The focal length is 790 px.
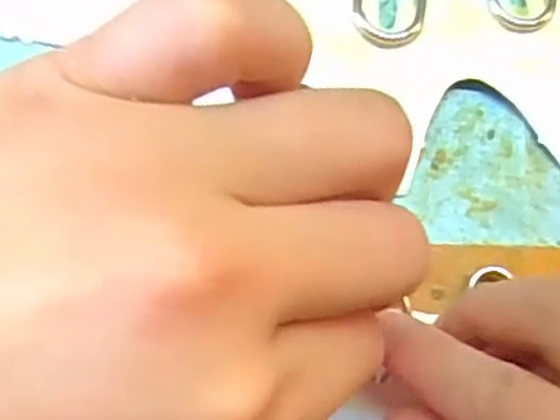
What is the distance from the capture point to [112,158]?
11.7cm

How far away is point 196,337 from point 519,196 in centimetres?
13.1

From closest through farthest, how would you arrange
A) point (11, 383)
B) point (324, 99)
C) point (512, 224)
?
point (11, 383) → point (324, 99) → point (512, 224)

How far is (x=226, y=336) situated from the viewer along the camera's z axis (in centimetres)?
10.9

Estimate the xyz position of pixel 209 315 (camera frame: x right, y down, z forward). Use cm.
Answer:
(-0.9, 1.4, 10.8)

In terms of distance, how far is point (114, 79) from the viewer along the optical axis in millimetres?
123

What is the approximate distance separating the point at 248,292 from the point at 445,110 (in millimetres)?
123

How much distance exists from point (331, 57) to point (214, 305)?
0.12m

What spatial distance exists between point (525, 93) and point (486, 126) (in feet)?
0.04

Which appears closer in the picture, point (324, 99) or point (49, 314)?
point (49, 314)

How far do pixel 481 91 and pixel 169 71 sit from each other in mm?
121

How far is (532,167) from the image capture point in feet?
0.70

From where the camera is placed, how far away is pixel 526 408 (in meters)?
0.14

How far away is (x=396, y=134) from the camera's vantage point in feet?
0.43

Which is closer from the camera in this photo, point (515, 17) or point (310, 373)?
point (310, 373)

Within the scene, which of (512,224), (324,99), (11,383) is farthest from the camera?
(512,224)

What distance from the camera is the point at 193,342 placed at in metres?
0.11

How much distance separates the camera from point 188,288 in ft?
0.35

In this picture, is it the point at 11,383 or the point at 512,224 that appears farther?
the point at 512,224

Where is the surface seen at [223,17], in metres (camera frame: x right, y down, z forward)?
(-0.008, -0.027, 0.116)

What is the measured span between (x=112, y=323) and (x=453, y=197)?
12.7 centimetres

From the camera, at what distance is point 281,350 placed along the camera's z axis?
0.393ft

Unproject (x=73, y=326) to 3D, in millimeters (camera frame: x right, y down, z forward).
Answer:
(-27, 16, 109)
